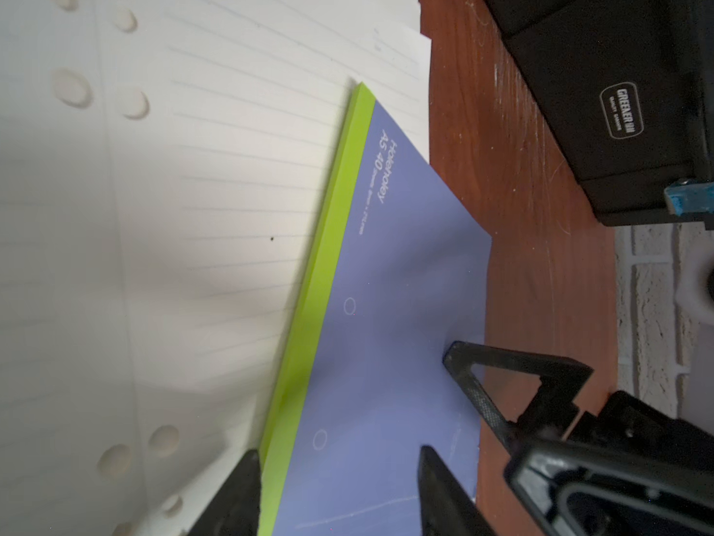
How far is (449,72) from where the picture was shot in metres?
0.209

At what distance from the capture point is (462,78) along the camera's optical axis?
0.219 metres

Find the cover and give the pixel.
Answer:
(387, 301)

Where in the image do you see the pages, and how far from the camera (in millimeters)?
[137,226], 89 millimeters

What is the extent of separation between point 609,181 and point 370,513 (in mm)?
365

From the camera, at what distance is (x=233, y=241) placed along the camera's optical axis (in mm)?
108

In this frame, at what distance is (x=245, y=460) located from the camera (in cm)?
8.0

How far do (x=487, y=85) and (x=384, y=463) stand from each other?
9.50 inches

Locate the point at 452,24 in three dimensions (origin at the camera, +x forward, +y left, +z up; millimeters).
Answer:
(212, -60, 144)

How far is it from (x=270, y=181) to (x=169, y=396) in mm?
74

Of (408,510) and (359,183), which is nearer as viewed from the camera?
(359,183)

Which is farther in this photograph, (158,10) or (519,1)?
(519,1)

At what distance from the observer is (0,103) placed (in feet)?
0.227

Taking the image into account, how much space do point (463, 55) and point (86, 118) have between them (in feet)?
0.718

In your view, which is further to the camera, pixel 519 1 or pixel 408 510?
pixel 519 1

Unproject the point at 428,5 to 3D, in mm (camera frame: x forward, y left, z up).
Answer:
(195, -41, 144)

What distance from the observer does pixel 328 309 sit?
0.130 m

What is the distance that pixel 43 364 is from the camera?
7.6cm

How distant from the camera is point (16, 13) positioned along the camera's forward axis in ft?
0.234
